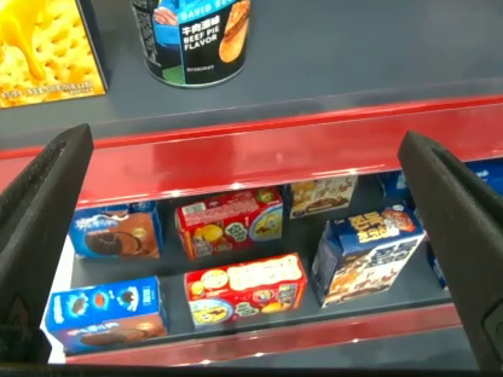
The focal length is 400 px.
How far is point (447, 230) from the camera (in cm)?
10.0
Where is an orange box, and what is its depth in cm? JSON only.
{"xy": [236, 291], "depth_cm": 46.6}
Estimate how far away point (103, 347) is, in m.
0.491
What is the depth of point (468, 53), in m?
0.248
